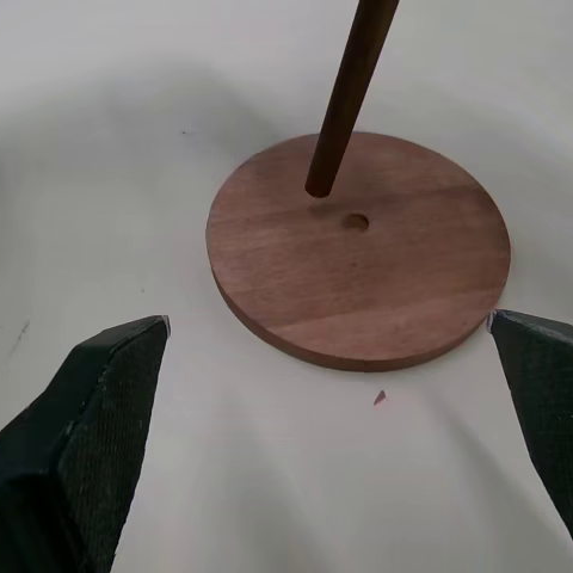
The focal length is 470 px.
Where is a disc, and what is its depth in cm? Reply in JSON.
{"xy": [371, 277], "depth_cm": 20.7}
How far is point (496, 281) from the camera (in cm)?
20.7
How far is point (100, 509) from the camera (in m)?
0.067
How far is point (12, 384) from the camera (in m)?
0.188
